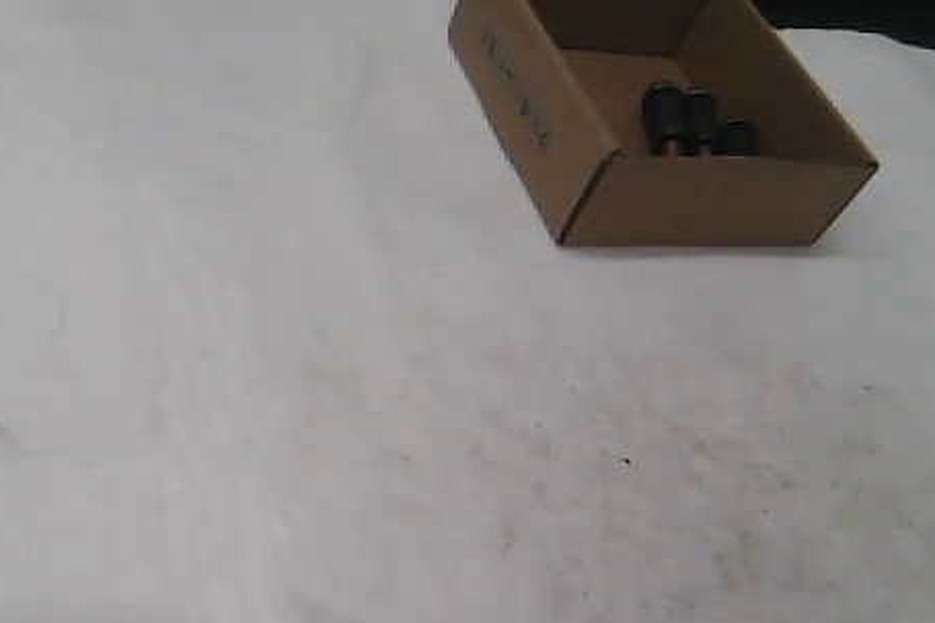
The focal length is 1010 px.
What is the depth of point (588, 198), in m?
0.407
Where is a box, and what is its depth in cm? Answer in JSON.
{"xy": [675, 179], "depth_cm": 41.3}
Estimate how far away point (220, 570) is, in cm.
29.1
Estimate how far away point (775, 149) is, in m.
0.492
